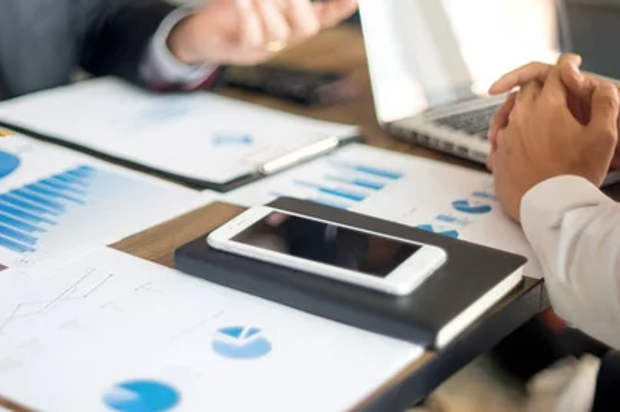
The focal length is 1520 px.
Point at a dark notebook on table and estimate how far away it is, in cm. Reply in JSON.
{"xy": [366, 304], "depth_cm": 94.1}
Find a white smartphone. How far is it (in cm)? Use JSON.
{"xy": [329, 248], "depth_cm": 100.3}
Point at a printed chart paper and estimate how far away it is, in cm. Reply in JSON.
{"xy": [19, 202], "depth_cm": 113.5}
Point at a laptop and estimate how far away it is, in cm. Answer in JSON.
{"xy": [453, 3], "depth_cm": 137.7}
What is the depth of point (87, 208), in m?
1.126
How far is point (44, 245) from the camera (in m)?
1.056
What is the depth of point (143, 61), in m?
1.468
